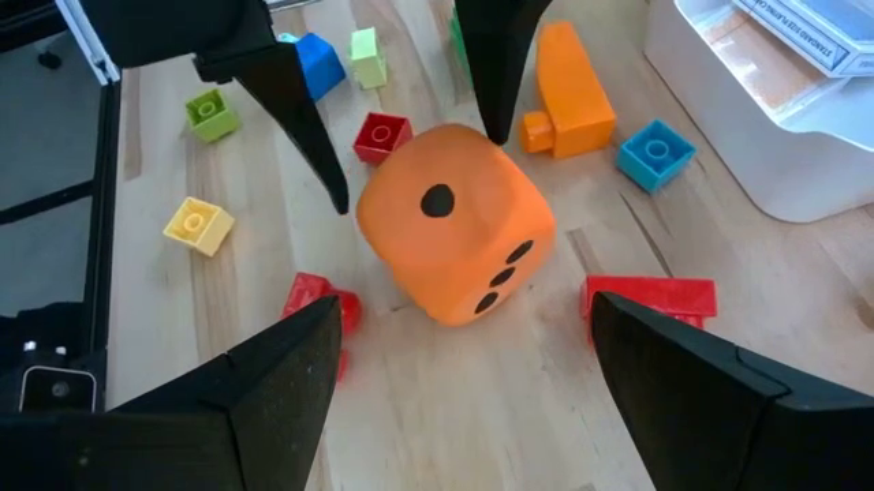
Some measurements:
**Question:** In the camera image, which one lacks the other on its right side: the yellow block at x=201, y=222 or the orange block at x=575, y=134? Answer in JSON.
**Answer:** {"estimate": "the orange block"}

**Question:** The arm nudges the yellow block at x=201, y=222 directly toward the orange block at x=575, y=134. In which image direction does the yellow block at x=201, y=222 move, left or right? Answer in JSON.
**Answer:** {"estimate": "right"}

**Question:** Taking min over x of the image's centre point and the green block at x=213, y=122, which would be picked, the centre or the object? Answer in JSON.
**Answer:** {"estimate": "the object"}

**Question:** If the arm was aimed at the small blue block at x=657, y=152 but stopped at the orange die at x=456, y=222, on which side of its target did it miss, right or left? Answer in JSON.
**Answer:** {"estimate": "left"}

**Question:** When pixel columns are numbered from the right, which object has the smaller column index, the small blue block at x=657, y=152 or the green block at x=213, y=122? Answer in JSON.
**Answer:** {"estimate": "the small blue block"}

